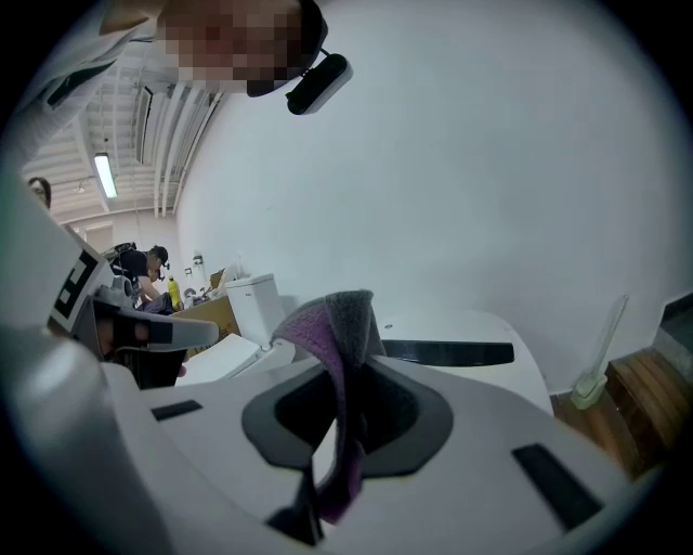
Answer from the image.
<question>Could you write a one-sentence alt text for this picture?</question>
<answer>Fisheye view of a gripper holding a purple and grey cloth in a white-walled room, with people working nearby.</answer>
<question>Distance from camera: which is greater, the cloth at column 337, row 359 or the lid at column 466, row 326? Reply in plain English.</question>
<answer>Seen from the camera, of the cloth at column 337, row 359 and the lid at column 466, row 326 the further one is the lid.</answer>
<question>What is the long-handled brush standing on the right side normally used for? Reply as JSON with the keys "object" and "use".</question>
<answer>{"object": "long-handled brush", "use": "scrubbing the inside of a toilet bowl"}</answer>
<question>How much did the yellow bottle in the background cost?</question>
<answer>Can't tell from the photo.</answer>
